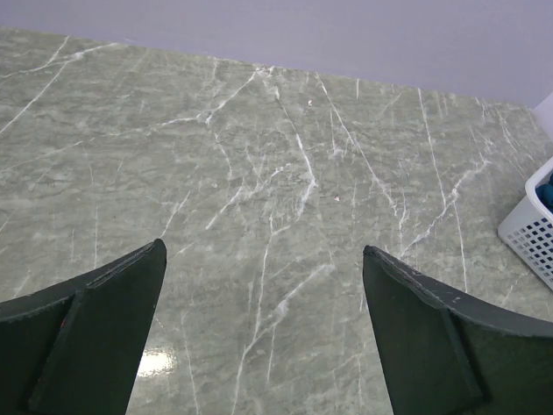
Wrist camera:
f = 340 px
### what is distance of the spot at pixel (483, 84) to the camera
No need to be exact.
76 cm

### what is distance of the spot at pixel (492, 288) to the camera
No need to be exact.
50 cm

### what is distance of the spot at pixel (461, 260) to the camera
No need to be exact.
51 cm

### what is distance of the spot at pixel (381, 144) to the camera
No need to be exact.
60 cm

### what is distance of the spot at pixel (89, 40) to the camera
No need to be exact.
53 cm

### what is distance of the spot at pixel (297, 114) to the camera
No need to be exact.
58 cm

